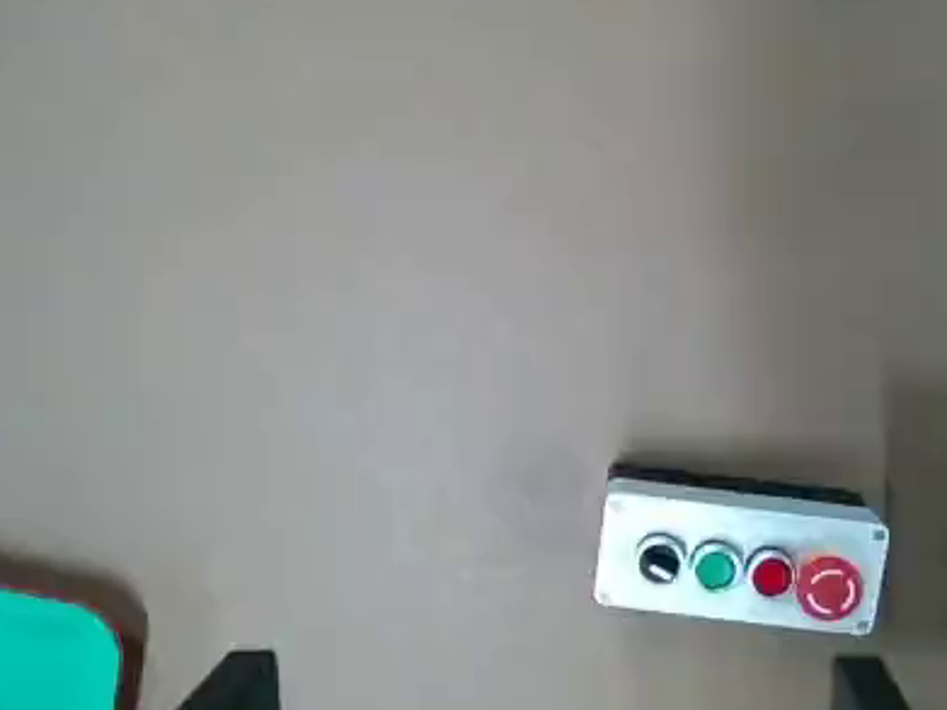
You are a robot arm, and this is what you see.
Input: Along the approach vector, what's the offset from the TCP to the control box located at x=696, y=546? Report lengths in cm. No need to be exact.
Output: 39
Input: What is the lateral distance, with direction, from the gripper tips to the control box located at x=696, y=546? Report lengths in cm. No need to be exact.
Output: right by 5
